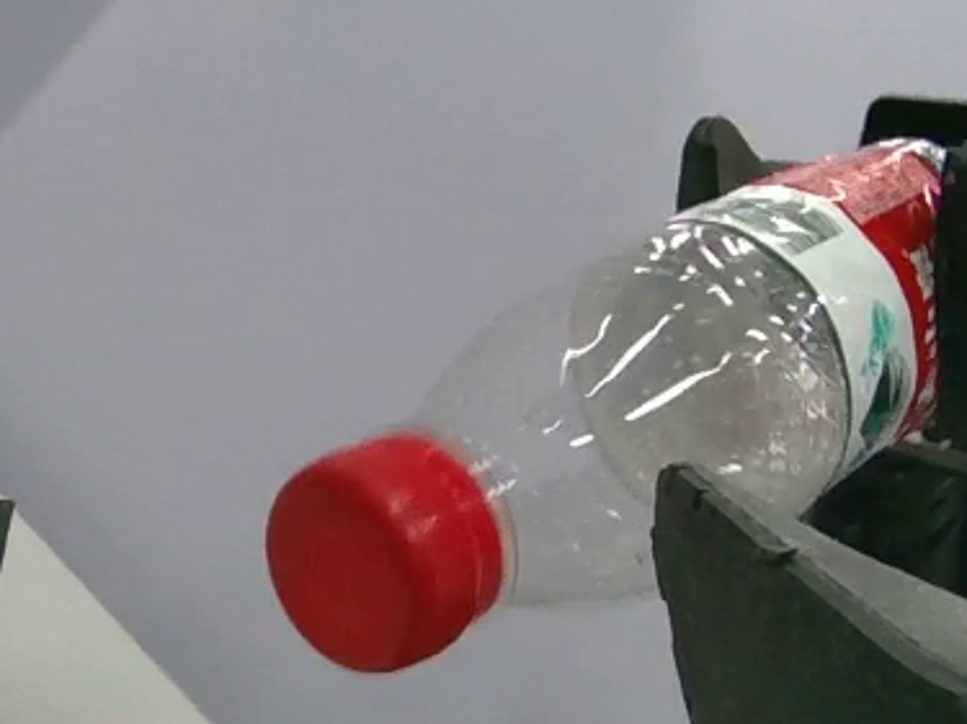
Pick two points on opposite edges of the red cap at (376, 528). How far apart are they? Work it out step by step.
True span ≈ 3.1 cm
Edges: (348, 450), (423, 659)
Span in pixels = sqrt((423 - 348)^2 + (659 - 450)^2) = 222 px
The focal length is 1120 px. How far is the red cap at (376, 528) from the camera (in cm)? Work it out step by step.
Distance from the camera = focal length * true span / span in pixels = 1120 * 3.1 / 222 = 15.6 cm
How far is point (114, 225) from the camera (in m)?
0.96
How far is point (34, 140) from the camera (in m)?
0.98
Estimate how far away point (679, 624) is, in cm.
13.6
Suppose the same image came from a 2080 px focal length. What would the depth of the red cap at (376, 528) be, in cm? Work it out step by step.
Distance from the camera = focal length * true span / span in pixels = 2080 * 3.1 / 222 = 29.0 cm
